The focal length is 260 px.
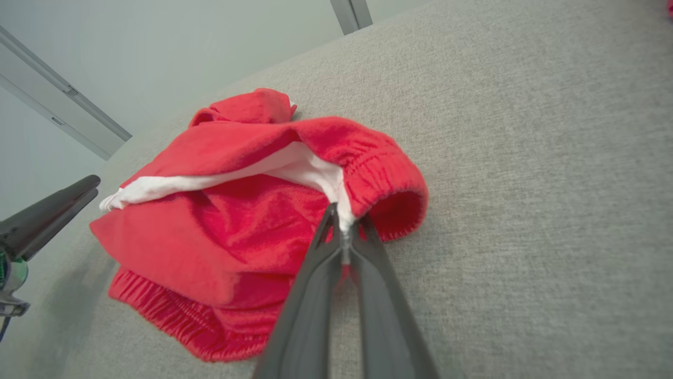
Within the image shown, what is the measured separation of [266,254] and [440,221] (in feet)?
0.271

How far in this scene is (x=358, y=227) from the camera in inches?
3.52

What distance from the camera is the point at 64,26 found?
0.705 meters

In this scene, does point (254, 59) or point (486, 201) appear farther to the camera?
point (254, 59)

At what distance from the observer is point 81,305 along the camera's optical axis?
220 mm

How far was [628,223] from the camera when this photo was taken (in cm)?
9.0

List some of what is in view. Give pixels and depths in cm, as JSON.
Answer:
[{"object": "gathered waistband", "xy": [389, 185], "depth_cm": 8.8}]

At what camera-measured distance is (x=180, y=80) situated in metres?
0.804

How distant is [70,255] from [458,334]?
40.0cm

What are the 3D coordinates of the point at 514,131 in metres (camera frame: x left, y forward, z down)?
(-0.090, 0.130, -0.029)

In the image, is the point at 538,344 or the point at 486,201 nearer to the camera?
the point at 538,344

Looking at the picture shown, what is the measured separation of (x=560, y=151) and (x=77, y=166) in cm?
128.6

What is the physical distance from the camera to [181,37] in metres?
0.695

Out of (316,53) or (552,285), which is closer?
(552,285)

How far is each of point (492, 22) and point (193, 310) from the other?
0.920 feet

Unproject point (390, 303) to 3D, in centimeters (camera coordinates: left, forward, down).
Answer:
(-1.3, 6.1, 2.7)

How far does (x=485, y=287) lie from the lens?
10.0cm

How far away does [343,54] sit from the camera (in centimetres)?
28.0
